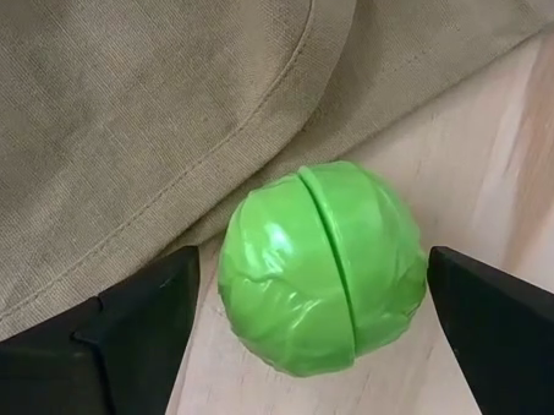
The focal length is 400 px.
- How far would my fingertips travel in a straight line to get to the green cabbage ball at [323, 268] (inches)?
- 1 inch
